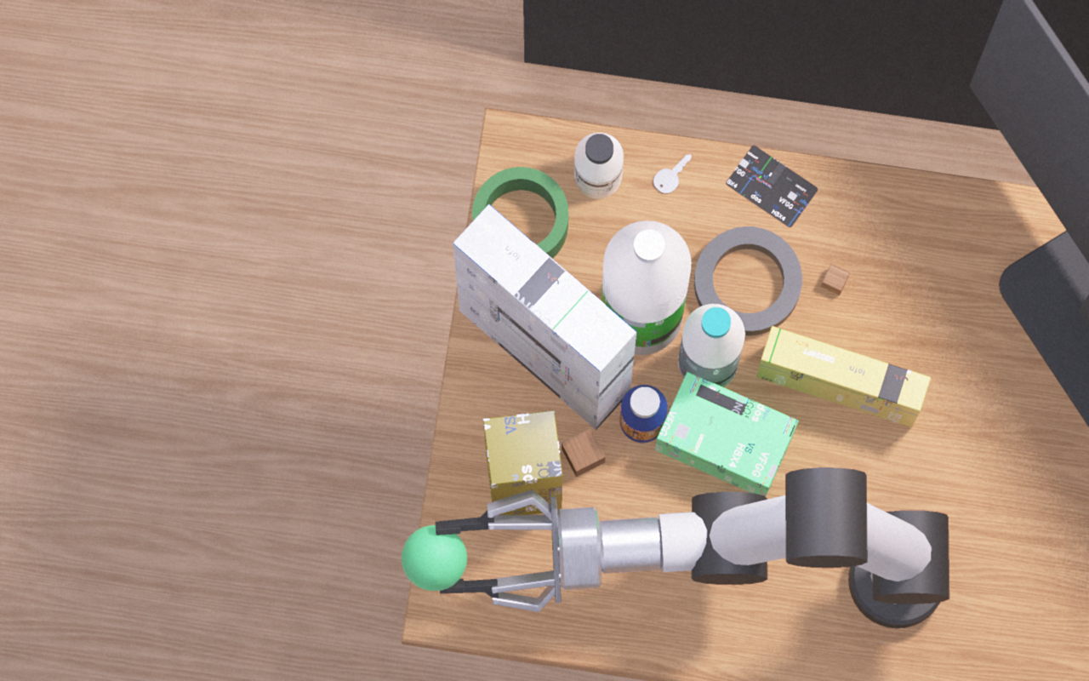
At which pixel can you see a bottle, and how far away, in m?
(643, 413), 3.803 m

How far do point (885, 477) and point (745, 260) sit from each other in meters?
0.28

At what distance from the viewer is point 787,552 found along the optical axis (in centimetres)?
347.8

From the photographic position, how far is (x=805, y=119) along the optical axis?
16.099 ft

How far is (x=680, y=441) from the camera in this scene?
3833 mm

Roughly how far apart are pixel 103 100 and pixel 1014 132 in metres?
1.52

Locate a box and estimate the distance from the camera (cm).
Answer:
(726,435), 383.4 cm

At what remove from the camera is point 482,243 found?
3.64 metres

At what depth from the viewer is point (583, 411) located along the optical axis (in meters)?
3.87

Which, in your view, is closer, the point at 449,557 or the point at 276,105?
the point at 449,557

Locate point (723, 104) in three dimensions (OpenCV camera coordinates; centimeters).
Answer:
(23.9, -31.5, 491.2)

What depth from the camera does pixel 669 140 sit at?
3972 mm

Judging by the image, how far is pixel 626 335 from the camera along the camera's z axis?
3618 mm

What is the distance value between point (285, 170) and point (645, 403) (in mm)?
1210

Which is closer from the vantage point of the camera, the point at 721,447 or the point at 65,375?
the point at 721,447

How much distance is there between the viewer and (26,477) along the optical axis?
480.3 cm

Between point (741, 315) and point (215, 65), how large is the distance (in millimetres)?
1254

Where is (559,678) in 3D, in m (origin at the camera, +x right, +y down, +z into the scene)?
(0.019, 0.436, 4.746)

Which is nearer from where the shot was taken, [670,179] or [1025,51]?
[1025,51]
